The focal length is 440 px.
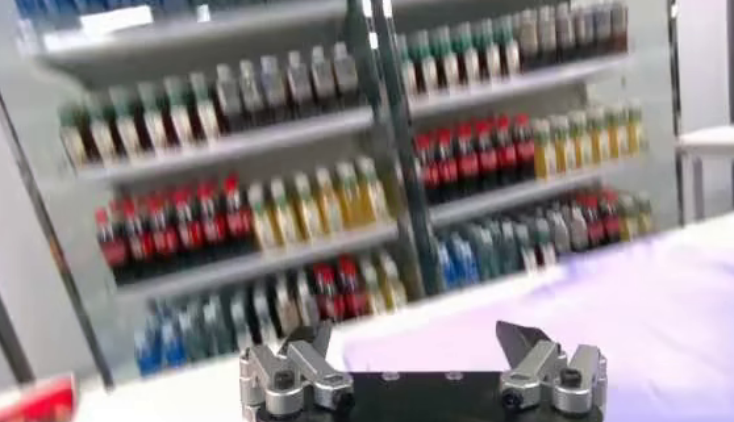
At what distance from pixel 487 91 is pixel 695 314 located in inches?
38.92

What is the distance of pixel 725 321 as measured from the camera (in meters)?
0.382

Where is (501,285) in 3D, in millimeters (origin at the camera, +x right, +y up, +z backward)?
(162, -90, -508)

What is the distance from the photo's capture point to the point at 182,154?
1.131 metres

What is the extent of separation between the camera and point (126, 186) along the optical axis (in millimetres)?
1221

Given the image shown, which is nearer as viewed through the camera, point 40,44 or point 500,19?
point 40,44

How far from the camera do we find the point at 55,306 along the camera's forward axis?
1.905 m

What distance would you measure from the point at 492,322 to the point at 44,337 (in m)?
2.106

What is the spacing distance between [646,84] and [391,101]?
955 millimetres

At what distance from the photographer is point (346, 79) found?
1.261 metres

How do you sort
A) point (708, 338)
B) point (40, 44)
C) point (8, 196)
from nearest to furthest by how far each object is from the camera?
point (708, 338) → point (40, 44) → point (8, 196)

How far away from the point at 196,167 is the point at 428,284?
72.6cm

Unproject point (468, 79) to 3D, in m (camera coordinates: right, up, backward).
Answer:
(0.305, 0.391, -1.294)

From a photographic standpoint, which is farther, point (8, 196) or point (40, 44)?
point (8, 196)

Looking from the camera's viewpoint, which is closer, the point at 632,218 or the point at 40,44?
the point at 40,44

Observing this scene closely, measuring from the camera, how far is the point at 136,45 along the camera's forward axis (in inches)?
42.36

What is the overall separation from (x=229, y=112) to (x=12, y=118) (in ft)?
1.675

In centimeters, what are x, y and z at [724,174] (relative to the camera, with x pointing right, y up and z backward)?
(201.1, 20.8, -233.6)

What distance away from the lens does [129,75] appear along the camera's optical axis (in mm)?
1205

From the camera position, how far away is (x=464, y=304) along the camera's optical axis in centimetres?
48.3

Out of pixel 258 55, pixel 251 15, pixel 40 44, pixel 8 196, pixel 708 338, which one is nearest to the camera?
pixel 708 338

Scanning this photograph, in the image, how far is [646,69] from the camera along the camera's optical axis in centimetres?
147.4

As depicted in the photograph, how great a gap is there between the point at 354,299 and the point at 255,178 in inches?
19.66
